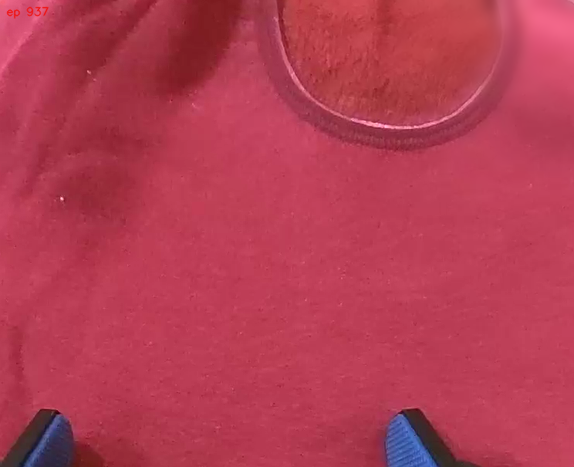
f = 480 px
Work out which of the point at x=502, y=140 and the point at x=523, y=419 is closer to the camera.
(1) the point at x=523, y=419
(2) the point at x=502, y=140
(1)
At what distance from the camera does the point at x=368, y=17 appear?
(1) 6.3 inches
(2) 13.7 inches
(1)
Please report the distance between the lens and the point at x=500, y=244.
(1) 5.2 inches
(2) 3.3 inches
(1)
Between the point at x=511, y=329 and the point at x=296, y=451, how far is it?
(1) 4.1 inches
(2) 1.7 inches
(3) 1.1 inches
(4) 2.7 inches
(4)
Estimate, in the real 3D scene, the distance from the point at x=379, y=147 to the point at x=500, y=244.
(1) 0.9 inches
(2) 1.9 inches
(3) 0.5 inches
(2)
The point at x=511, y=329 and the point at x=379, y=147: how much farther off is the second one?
1.1 inches
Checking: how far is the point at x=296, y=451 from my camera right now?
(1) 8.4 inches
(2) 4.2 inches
(2)
